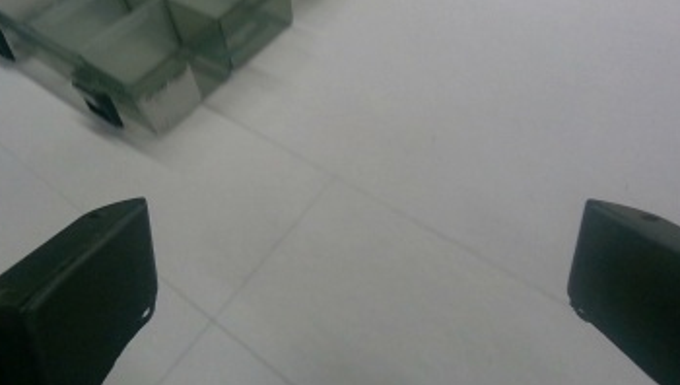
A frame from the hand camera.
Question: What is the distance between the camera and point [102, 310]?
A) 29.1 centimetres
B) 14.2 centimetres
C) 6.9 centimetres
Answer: C) 6.9 centimetres

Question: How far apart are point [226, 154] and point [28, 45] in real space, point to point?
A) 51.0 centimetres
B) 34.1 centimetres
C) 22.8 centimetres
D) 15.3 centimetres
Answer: D) 15.3 centimetres

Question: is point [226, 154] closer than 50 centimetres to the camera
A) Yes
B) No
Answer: A) Yes

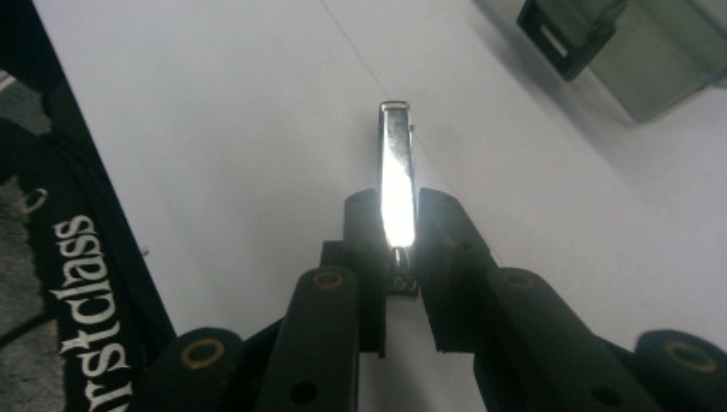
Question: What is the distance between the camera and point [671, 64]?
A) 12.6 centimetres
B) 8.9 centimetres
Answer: B) 8.9 centimetres

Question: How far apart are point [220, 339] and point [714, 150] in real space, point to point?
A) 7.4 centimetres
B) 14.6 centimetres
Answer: B) 14.6 centimetres

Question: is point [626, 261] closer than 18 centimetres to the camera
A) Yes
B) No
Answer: A) Yes

